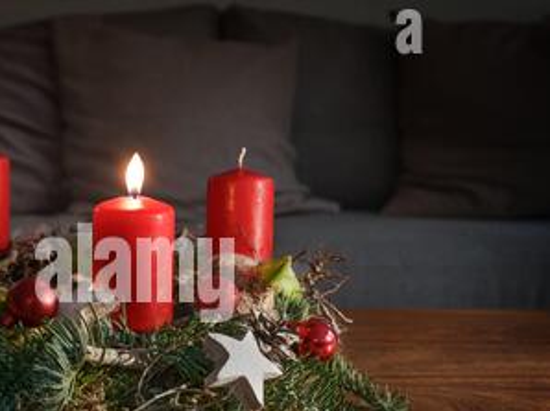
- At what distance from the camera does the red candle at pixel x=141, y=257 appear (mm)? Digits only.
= 1420
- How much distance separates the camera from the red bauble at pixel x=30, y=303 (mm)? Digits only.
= 1383
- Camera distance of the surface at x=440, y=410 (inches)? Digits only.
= 60.3
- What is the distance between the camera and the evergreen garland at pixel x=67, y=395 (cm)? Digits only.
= 134.9
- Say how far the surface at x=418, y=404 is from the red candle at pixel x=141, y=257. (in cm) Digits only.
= 30.2
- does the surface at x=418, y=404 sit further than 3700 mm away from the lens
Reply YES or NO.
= NO
